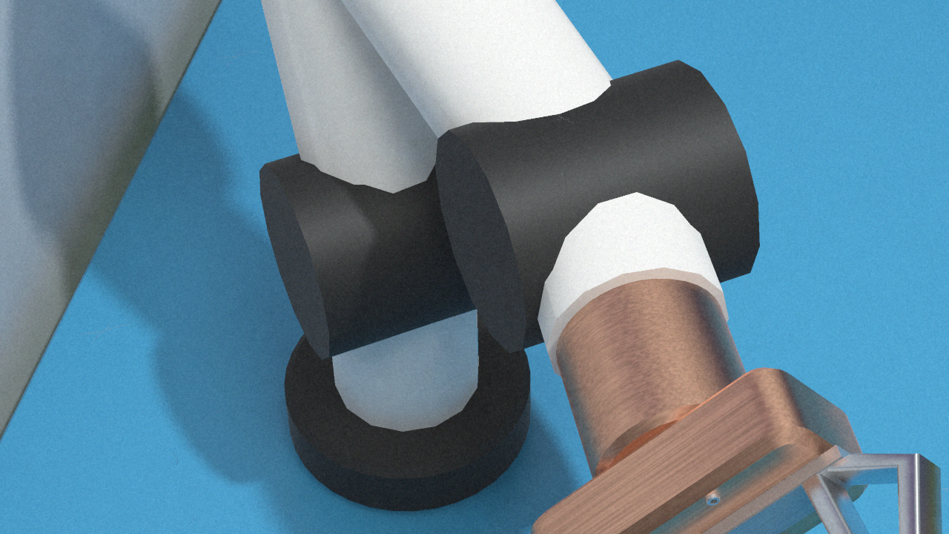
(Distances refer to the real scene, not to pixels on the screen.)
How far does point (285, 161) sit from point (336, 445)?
154 millimetres

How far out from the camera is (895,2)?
4.194 ft

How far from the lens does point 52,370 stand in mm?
1095

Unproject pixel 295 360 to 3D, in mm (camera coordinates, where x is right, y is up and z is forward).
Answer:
(-90, -47, 1051)

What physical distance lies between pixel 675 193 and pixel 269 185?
0.221 meters

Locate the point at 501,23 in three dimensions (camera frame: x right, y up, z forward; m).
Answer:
(0.011, 0.097, 0.832)

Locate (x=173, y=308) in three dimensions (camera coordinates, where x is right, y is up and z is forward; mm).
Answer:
(-162, -22, 1122)

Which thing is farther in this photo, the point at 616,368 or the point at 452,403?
the point at 452,403

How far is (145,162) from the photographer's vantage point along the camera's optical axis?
119.7 cm

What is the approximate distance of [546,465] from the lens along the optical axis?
41.25 inches

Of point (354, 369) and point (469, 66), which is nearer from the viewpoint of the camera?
point (469, 66)

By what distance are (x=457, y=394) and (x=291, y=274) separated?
0.352 ft

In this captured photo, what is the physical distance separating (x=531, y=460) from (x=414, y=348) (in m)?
0.111

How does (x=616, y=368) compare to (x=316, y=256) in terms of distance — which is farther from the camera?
(x=316, y=256)

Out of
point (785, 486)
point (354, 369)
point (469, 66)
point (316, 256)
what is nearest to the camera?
point (785, 486)

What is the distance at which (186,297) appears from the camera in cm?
112.7

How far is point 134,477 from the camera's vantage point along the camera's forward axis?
1.047 m

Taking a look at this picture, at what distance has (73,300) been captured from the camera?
3.699 feet

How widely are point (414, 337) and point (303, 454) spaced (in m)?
0.107

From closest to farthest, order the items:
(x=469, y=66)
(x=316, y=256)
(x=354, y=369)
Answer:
1. (x=469, y=66)
2. (x=316, y=256)
3. (x=354, y=369)

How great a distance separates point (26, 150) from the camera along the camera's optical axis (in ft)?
3.563

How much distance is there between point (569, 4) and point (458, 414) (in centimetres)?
35.3

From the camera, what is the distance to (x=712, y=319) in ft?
2.550
